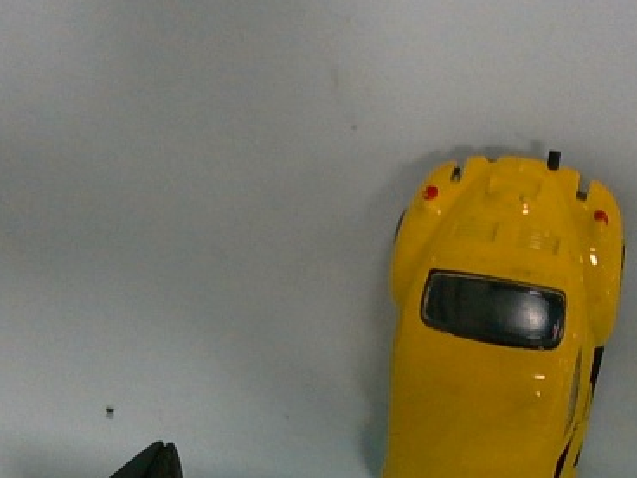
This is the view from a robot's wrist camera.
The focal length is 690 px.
Question: How far in front of the end effector tip, along its axis, is the toy at (x=506, y=362)?
A. 2.0 in
B. 1.2 in
Answer: B

Question: How much left-right adjustment before the fingers are lined up with the toy at (x=506, y=362) (inches)?
Answer: 0.5 in right

